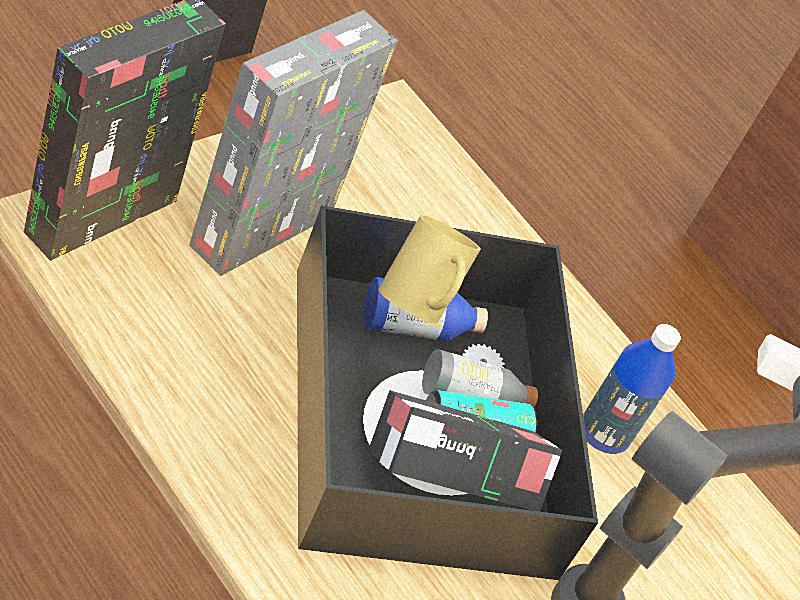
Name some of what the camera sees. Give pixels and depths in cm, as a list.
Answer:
- bottle (474, 379): 192.7 cm

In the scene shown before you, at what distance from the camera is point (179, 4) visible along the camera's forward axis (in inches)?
73.51

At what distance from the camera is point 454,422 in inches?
69.84

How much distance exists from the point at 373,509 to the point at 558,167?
205.0cm

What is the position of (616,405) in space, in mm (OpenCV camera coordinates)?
(253, 123, 1964)

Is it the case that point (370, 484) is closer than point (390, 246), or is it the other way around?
point (370, 484)

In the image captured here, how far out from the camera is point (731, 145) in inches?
154.86

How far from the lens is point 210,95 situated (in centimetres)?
353.2

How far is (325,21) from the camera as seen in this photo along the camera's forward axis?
3797 mm

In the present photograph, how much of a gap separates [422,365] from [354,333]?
91 millimetres

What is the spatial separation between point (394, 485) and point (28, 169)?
62.97 inches

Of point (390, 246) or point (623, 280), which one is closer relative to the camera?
point (390, 246)

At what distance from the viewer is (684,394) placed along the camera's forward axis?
3.371 meters

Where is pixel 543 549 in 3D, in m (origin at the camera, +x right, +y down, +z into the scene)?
(0.156, 0.272, 1.830)

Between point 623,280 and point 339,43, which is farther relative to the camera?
point 623,280

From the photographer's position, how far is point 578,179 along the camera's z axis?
3.699 meters

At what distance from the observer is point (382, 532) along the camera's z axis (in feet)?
5.874

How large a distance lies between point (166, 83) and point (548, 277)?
526 mm
